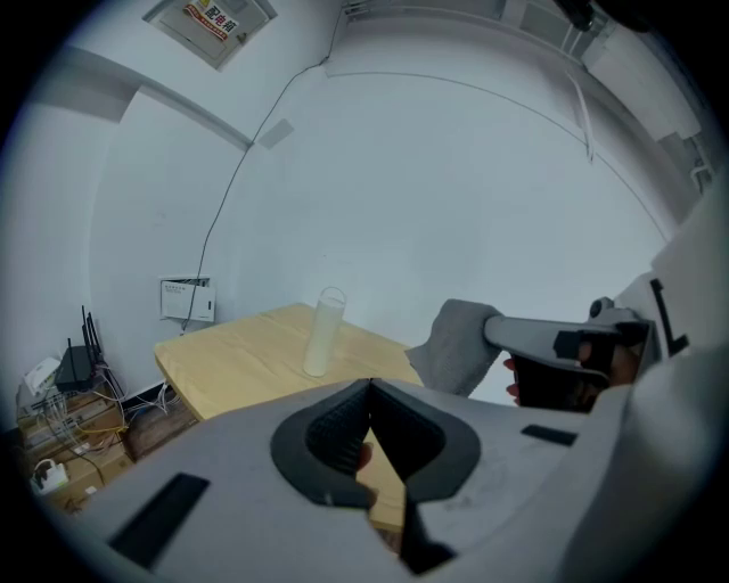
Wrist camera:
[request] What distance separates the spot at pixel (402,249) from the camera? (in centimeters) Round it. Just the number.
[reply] 66
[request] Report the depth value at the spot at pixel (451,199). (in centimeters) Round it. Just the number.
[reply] 59
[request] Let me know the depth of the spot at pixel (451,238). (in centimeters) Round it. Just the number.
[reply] 61
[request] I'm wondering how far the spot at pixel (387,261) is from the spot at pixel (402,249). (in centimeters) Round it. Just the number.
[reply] 7
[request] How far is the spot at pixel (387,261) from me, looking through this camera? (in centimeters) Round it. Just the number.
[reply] 68
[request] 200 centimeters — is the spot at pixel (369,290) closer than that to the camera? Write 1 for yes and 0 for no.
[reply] 1
